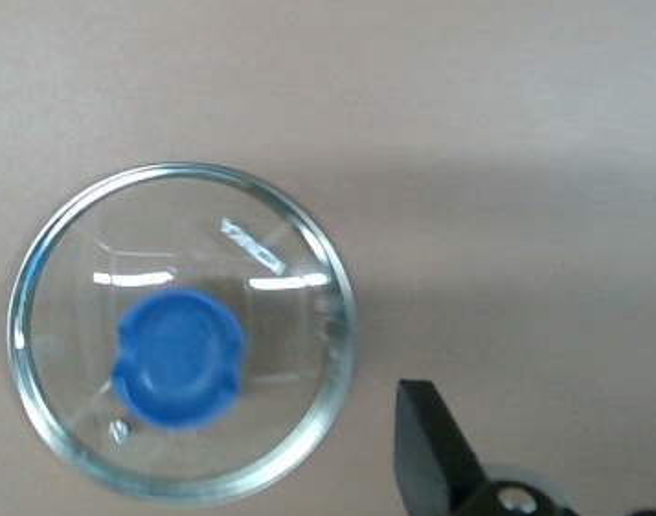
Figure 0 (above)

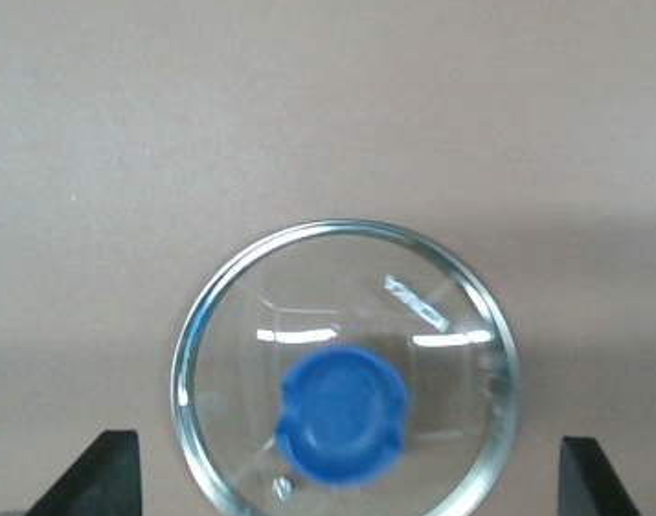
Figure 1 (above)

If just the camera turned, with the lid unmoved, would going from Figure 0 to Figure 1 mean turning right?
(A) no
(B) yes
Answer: (A) no
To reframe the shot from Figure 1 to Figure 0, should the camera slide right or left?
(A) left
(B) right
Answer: (B) right
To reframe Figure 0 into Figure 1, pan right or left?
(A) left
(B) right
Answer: (A) left
